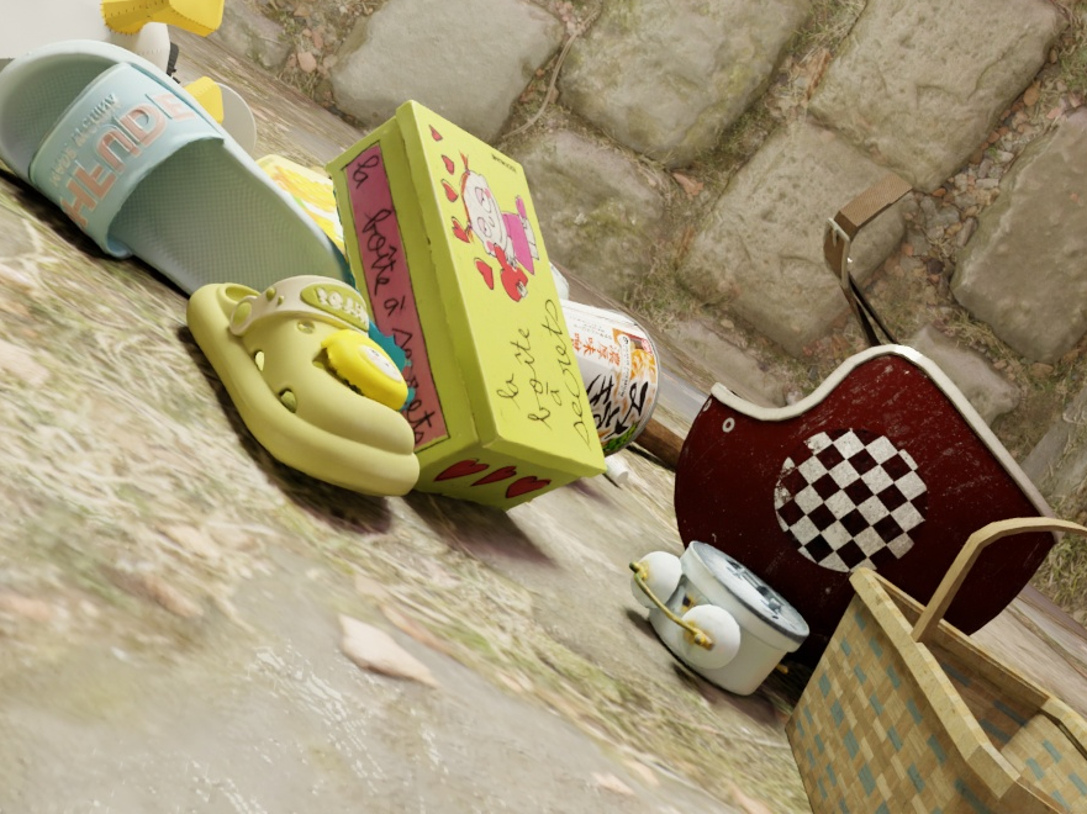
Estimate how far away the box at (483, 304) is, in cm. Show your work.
Opposite edges: (406, 104), (517, 506)
Real size ≈ 24.7 cm
Size in pixels = √((517 − 406)² + (506 − 104)²) = 417 px
Focal length ≈ 1130 px
Depth = focal length × real size ÷ size in pixels = 1130 × 24.7 ÷ 417 = 66.9 cm
